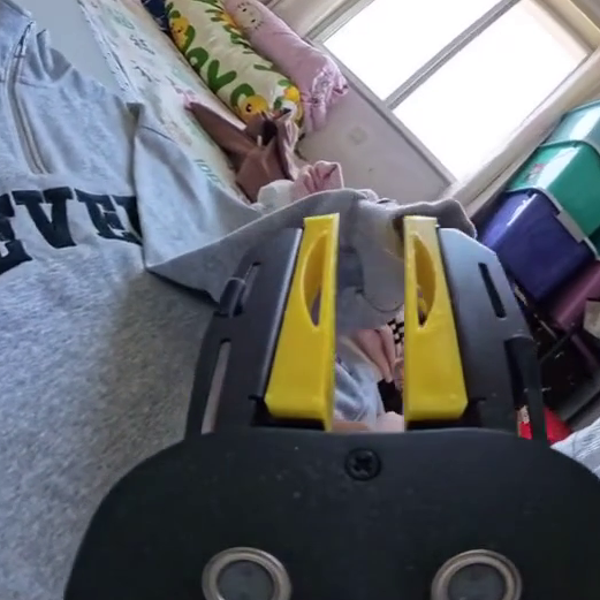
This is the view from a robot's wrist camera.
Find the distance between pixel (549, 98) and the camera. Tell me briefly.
Maybe 3.9 feet.
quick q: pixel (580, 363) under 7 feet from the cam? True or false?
True
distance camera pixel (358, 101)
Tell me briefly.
Its depth is about 5.3 feet.
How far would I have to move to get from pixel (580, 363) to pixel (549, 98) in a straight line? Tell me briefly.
roughly 4.9 feet
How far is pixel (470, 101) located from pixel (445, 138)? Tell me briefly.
1.0 feet or so.
